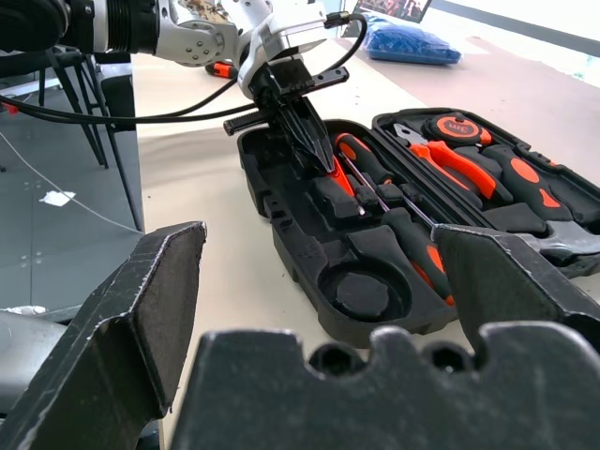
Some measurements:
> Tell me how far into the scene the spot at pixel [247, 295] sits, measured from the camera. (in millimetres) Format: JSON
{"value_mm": 244}
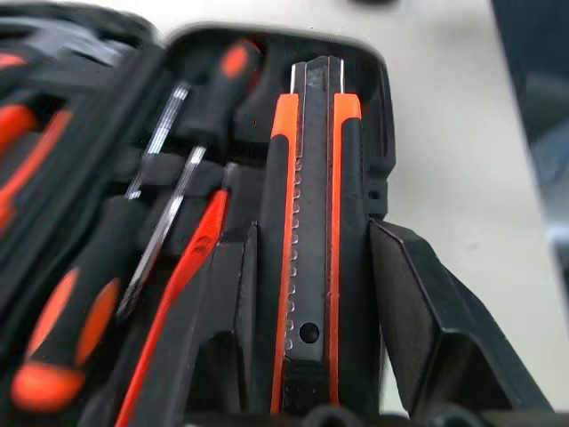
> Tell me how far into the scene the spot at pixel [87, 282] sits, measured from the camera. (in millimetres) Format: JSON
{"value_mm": 133}
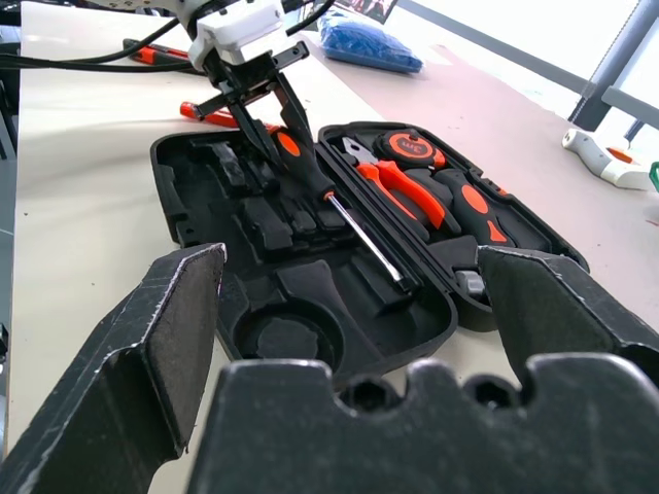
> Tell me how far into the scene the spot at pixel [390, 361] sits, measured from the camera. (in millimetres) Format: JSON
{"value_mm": 218}
